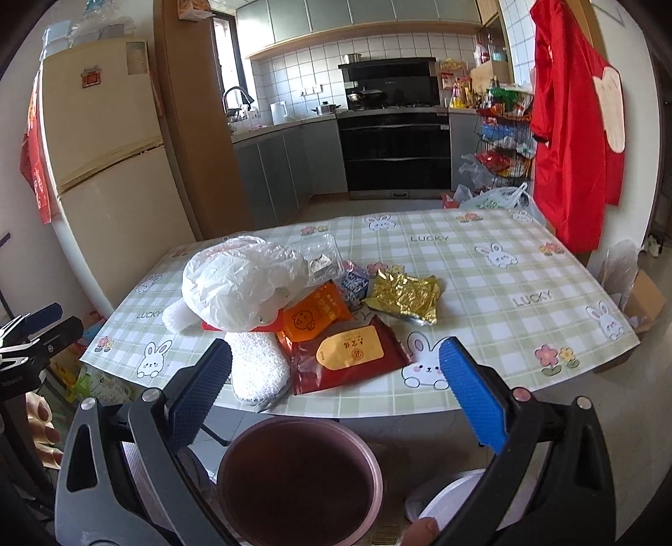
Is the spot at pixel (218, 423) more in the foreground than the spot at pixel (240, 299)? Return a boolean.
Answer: false
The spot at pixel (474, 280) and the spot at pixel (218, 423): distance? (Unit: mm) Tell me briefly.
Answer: Straight line: 911 millimeters.
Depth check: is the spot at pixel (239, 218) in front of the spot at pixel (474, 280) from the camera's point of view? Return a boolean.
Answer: false
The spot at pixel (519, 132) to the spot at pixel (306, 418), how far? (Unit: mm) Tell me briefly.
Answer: My estimate is 1698 millimeters.
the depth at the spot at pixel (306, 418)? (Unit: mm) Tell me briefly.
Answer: Roughly 284 millimeters.
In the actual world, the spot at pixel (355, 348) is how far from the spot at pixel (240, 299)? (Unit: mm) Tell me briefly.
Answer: roughly 155 millimeters
